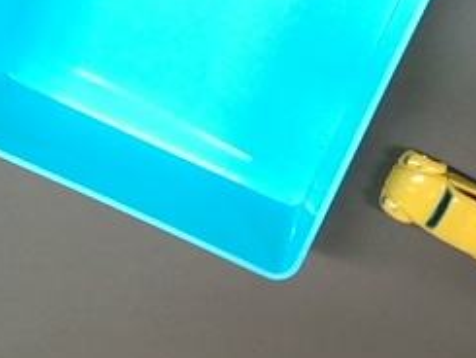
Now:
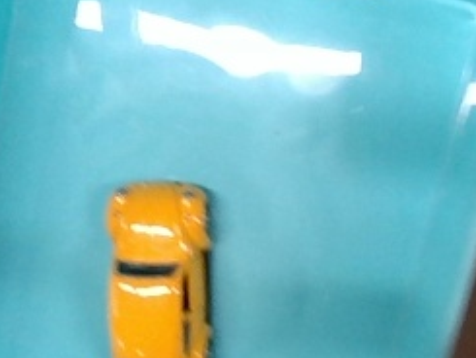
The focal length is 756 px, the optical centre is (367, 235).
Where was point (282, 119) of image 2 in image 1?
out of view
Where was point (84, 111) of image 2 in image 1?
out of view
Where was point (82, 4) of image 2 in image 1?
out of view
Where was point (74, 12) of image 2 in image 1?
out of view
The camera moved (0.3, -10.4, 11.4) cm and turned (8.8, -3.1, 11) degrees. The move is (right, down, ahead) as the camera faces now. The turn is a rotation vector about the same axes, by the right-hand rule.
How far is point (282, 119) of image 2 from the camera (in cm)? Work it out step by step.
Same point in image 1: out of view, so can't triangulate
Depth ≈ 36.8 cm
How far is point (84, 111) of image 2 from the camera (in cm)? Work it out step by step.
Same point in image 1: out of view, so can't triangulate
Depth ≈ 36.8 cm
